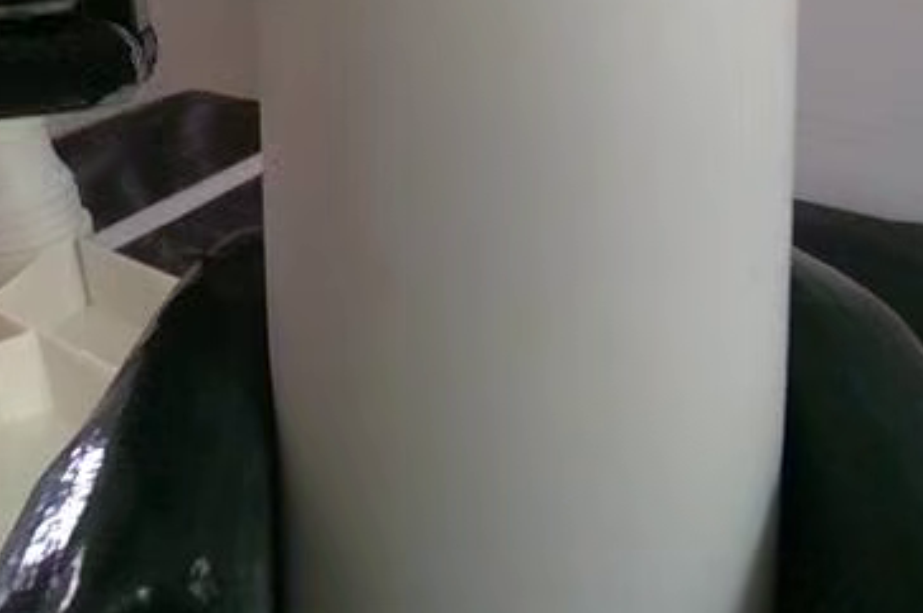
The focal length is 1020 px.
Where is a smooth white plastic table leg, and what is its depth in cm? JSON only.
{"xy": [518, 188], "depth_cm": 5.7}
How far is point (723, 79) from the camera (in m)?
0.060
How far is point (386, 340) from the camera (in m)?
0.060
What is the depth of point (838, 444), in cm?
6.2
